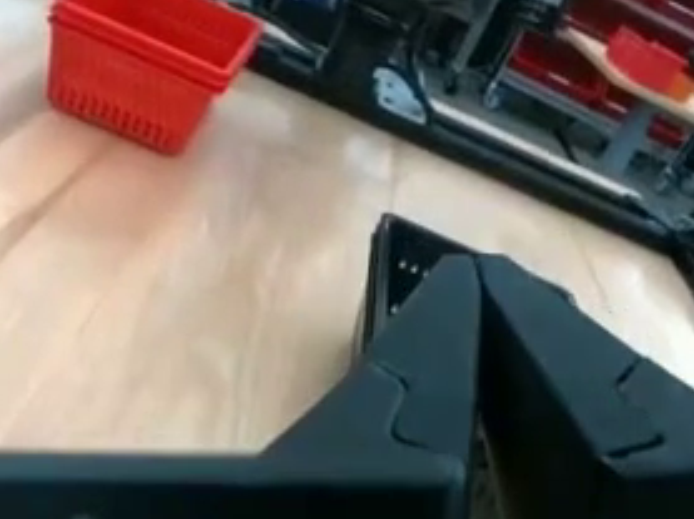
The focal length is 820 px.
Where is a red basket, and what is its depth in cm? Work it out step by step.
Position in the image: (151, 46)
Edge pixels: (52, 15), (218, 91)
Size in the image = sqrt((218 - 52)**2 + (91 - 15)**2) = 183 px
Real size ~ 10.4 cm
Depth = focal length * real size / size in the image = 820 * 10.4 / 183 = 46.6 cm
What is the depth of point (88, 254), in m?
0.387
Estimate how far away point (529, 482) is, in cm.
7.7
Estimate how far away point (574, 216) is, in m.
0.768
